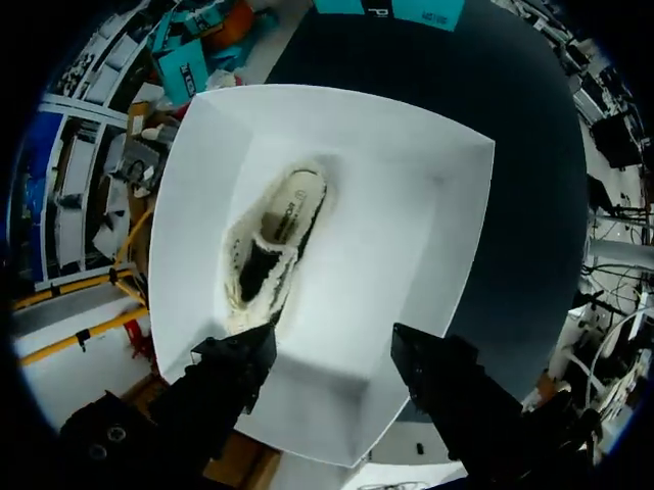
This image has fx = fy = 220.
From where this photo was taken, how far away is the shoe located at (274, 246)? Tell me briefly.
Roughly 216 mm.
Can you tell how far the white shoebox located at (409, 235) is from the camera? Tell me briefly.
Looks like 268 mm.
Is it pixel (359, 89) or pixel (178, 283) that's farther from the camera? Tell me briefly.
Pixel (359, 89) is deeper.
